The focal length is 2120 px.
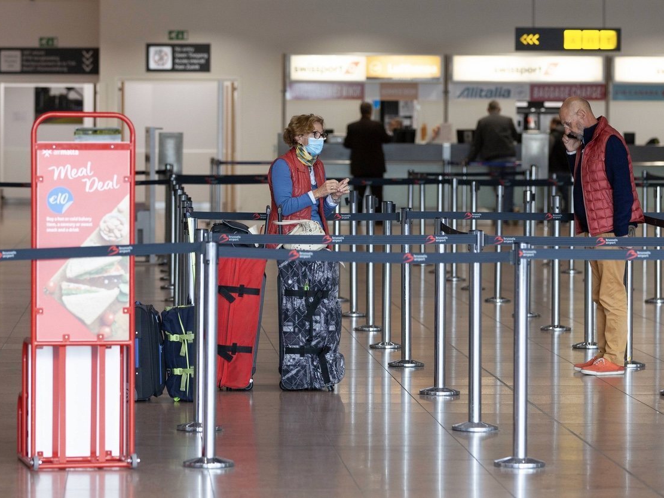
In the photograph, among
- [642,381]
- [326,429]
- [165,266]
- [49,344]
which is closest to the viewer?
[49,344]

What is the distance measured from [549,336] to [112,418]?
6.65 m

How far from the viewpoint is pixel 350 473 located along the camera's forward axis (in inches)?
309

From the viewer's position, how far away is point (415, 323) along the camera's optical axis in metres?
15.3

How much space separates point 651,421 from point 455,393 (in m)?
1.26

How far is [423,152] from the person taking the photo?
112ft

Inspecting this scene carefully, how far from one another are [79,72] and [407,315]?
31.3m

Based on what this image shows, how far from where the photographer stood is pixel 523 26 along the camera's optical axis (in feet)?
122

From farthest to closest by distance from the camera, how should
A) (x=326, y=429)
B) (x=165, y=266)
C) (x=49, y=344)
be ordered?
(x=165, y=266), (x=326, y=429), (x=49, y=344)

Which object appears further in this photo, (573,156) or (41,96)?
(41,96)

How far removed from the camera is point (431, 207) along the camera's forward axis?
34812 millimetres

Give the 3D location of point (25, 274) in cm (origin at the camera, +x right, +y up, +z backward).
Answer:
(-293, -25, -2030)

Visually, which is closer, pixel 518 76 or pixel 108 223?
pixel 108 223

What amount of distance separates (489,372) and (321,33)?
25.9 m

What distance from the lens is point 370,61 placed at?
1471 inches

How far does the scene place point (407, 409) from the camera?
9.91 metres

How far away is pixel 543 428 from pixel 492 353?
3657mm

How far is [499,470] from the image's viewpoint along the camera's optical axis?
7.97 metres

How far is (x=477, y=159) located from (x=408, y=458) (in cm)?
2473

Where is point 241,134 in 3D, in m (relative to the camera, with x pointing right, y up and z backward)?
(-1.61, 2.04, -37.85)

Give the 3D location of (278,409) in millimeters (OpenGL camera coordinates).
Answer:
(-248, -750, -9886)

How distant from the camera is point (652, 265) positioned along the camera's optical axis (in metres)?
22.6

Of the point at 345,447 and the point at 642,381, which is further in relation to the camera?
the point at 642,381
